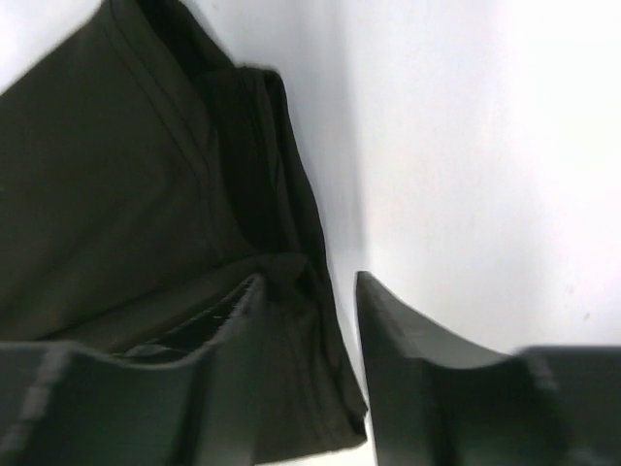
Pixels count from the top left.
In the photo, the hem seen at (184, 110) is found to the left of the gripper.
